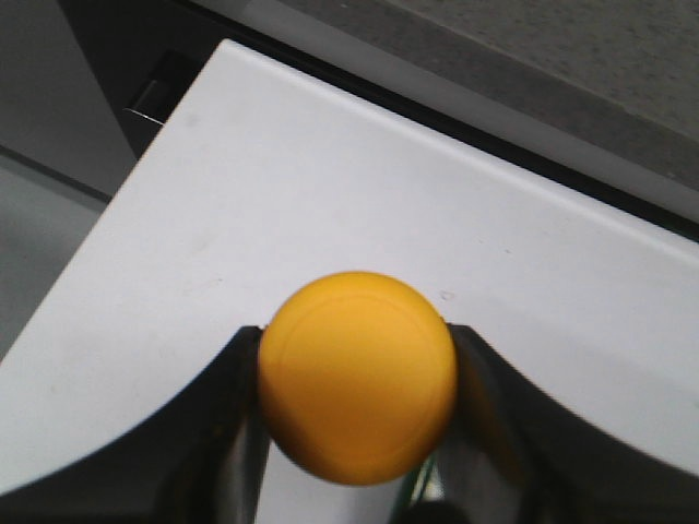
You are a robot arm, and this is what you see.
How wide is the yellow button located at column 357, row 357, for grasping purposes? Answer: 3.8 centimetres
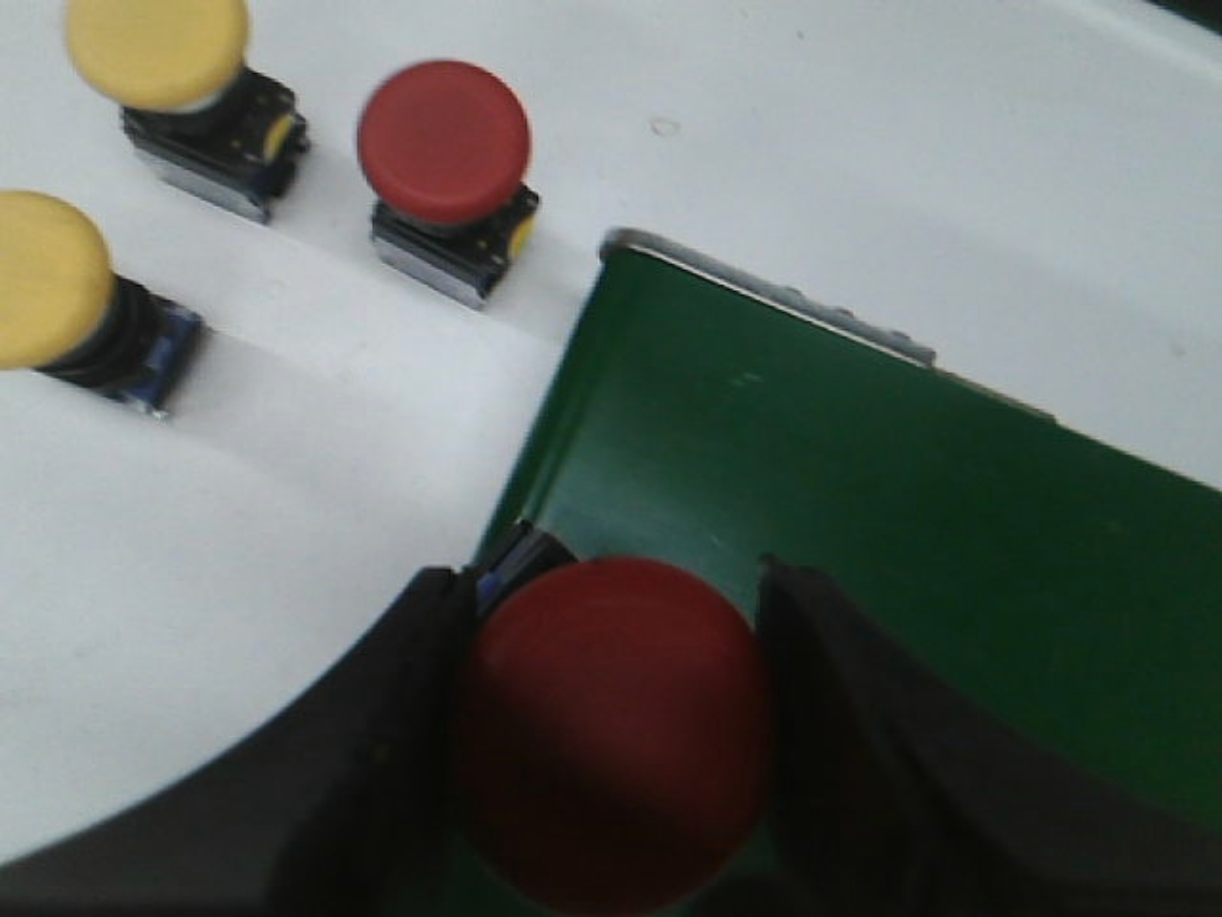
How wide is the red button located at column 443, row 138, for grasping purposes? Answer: 3.7 centimetres
